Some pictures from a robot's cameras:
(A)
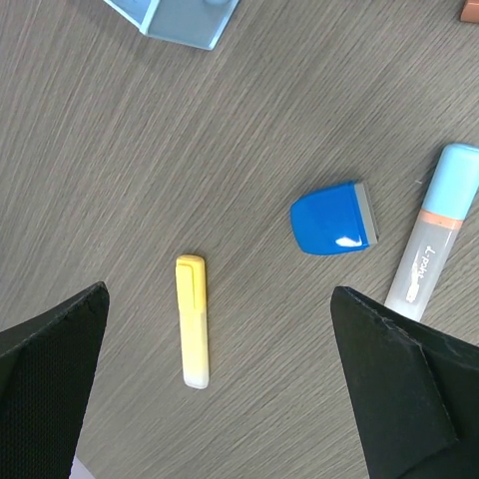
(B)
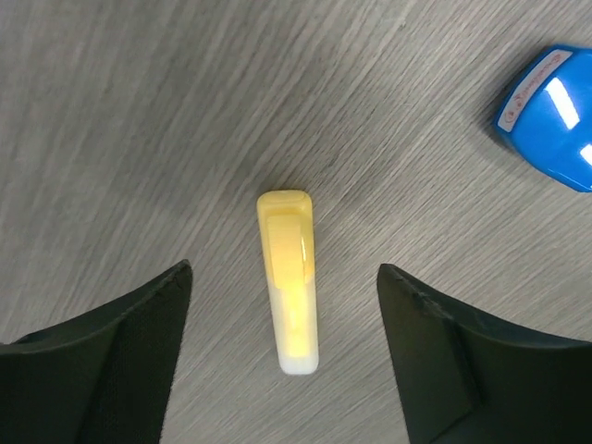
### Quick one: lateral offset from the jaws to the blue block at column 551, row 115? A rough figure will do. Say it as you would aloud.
right: nine centimetres

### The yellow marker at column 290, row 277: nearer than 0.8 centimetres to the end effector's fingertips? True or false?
false

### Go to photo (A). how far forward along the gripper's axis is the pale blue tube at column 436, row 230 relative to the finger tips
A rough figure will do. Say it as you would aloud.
seven centimetres

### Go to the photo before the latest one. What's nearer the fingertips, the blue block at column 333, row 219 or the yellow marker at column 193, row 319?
the blue block

